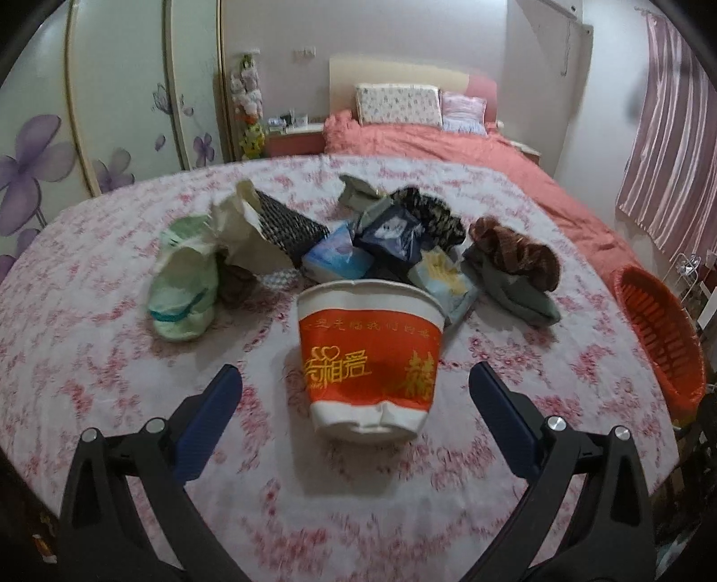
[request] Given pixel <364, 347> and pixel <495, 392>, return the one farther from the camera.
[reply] pixel <364, 347>
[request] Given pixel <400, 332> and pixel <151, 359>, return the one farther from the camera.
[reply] pixel <151, 359>
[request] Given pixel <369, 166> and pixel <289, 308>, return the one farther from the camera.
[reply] pixel <369, 166>
